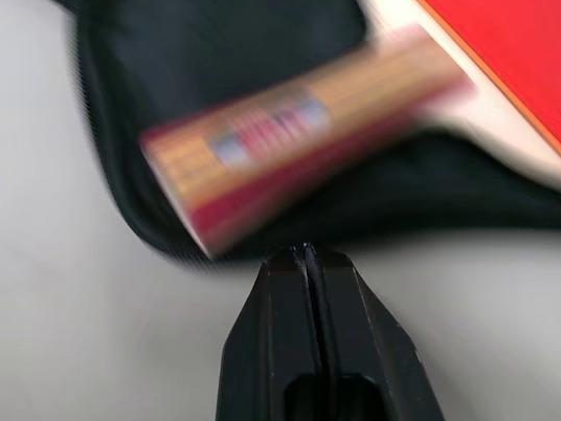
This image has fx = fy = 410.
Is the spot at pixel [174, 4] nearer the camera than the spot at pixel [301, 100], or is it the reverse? the spot at pixel [301, 100]
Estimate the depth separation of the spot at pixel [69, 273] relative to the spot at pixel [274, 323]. 4.5cm
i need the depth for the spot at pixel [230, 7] 15.2cm
